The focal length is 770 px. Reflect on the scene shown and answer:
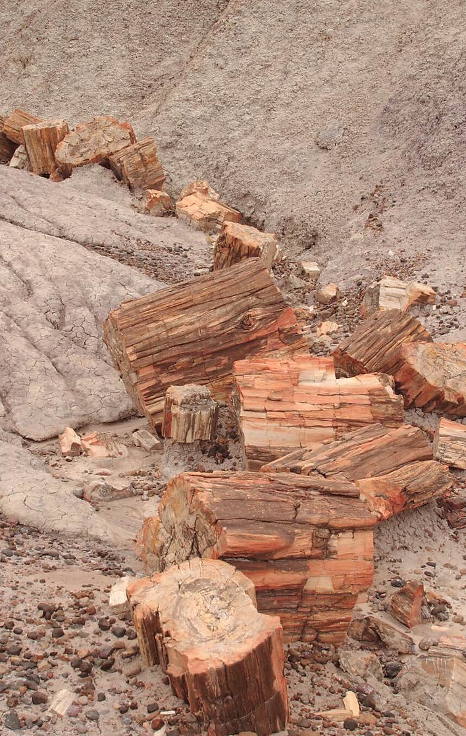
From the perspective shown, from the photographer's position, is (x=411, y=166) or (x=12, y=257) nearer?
(x=12, y=257)

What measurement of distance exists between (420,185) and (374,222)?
91cm

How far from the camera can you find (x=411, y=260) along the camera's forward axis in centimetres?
1039

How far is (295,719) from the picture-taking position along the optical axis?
371 centimetres

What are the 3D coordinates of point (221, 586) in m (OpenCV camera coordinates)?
(-0.06, 1.09, 3.86)

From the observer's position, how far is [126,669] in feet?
12.6

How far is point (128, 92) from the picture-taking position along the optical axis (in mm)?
16539

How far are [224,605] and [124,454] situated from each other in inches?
143

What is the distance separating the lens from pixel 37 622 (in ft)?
13.6

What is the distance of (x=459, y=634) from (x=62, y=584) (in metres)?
2.47

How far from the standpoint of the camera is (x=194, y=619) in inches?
144

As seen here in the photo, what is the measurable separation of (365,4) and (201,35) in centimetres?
368

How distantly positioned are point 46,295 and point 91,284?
594 millimetres

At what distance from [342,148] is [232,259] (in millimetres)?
4298

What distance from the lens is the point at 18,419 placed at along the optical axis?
24.8ft

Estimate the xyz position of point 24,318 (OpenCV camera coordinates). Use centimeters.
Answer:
(-232, -55, 853)

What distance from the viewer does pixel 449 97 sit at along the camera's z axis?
12.0m

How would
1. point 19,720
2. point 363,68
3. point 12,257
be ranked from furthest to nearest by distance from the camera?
point 363,68
point 12,257
point 19,720

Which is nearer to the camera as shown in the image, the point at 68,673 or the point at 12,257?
the point at 68,673

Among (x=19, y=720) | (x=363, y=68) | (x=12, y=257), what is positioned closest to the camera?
(x=19, y=720)

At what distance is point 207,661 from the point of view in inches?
132

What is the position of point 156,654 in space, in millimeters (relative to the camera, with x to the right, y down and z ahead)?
(-380, 1418, 3811)

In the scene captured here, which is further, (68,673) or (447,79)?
(447,79)
